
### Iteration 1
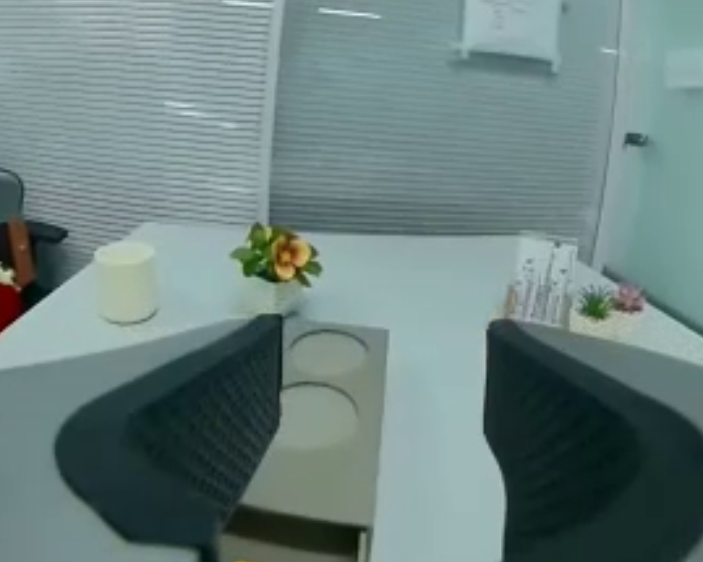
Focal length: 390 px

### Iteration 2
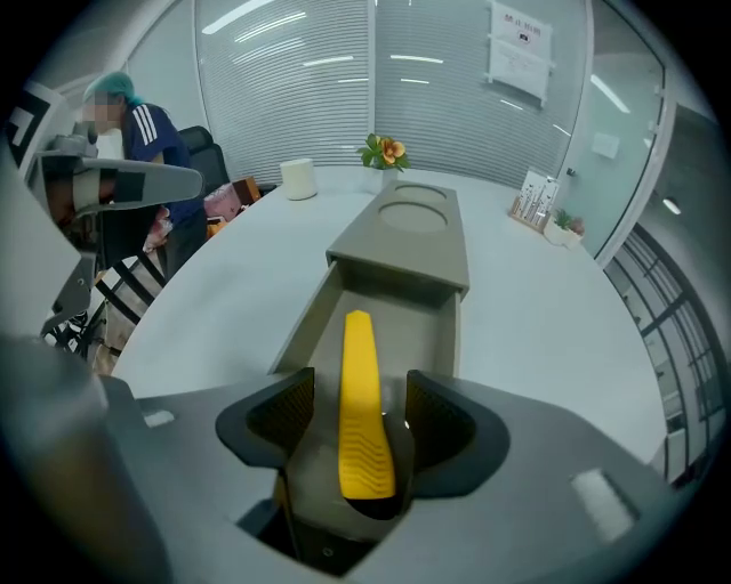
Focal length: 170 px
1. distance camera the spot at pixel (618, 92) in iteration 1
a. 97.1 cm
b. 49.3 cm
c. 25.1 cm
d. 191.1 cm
a
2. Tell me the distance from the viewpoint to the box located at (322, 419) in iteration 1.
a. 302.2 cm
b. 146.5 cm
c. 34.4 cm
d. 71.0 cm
c
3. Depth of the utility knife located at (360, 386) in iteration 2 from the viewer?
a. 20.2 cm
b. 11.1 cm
b
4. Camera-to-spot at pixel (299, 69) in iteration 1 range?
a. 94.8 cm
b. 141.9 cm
a
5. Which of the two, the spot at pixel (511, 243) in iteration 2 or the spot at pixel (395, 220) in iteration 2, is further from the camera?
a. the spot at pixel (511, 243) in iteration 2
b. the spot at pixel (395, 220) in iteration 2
a
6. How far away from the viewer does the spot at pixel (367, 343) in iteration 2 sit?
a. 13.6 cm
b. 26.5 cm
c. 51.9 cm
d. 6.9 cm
a
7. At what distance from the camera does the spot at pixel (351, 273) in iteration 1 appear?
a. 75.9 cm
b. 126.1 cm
a
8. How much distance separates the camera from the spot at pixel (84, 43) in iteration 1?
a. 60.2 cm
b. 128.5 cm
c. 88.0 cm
c
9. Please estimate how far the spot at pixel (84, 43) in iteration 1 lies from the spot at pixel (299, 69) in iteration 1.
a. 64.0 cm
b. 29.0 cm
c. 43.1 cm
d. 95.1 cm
a
